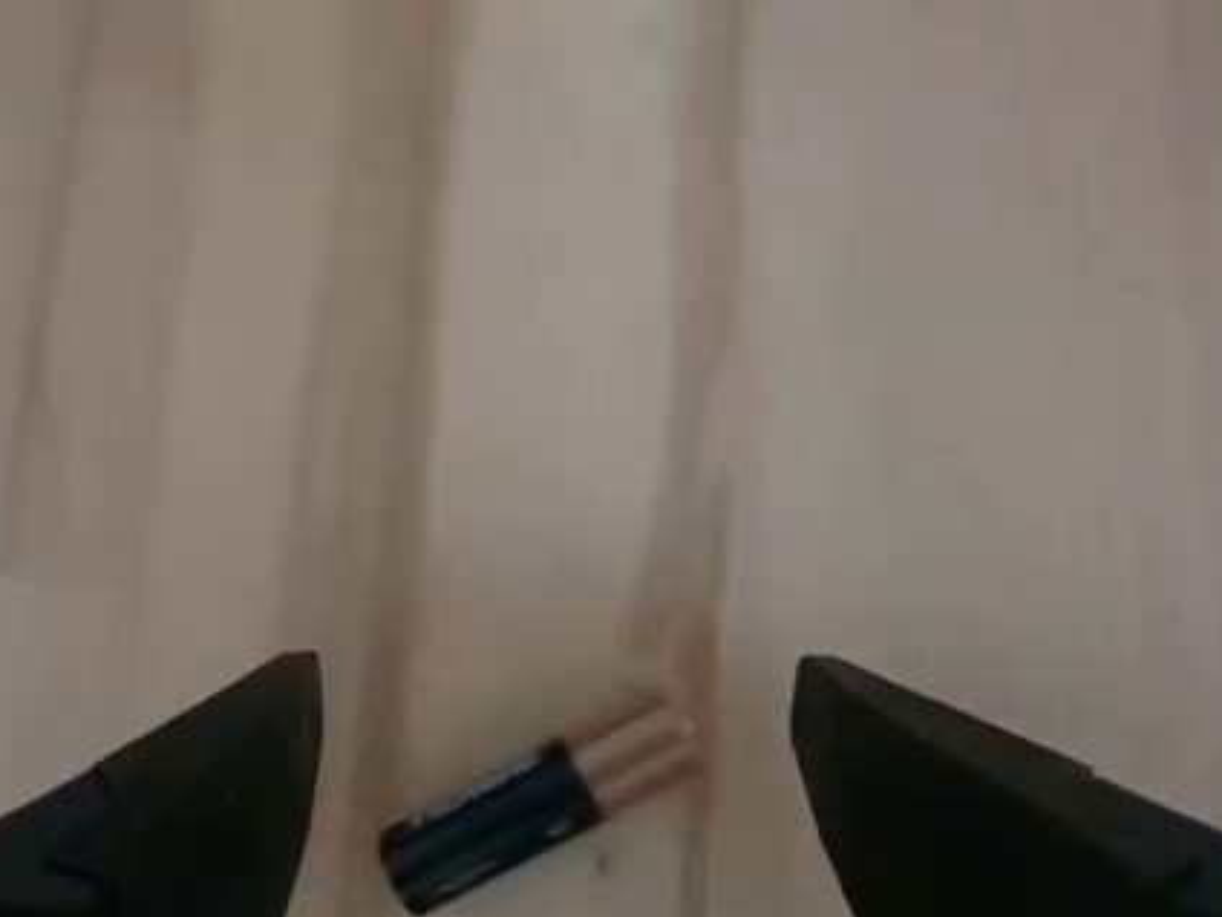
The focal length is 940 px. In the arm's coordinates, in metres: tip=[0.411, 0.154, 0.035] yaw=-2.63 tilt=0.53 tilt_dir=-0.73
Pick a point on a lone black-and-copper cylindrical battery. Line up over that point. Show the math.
Lone black-and-copper cylindrical battery: at (540, 808)
Where the gripper would land: (592, 676)
Error right in the image: about -0.007 m
Error up in the image: about -0.019 m
Image right, in the arm's axes = (cos(yaw), sin(yaw)) = (cos(-2.63), sin(-2.63)) = (-0.872, -0.490)
Image up, in the arm's axes = (-sin(yaw), cos(yaw)) = (0.490, -0.872)
Move = error right * image right + error up * image up = -0.007 * (-0.872, -0.490) + (-0.019) * (0.490, -0.872) = (-0.003, 0.020) m
New position = tip + move = (0.411, 0.154) + (-0.003, 0.020) = (0.408, 0.174) m
Distance to move = sqrt((-0.003)^2 + 0.020^2) = 0.02022 m
Lined up before the move (within 0.02 m)? 0.02022 >= 0.02, so no
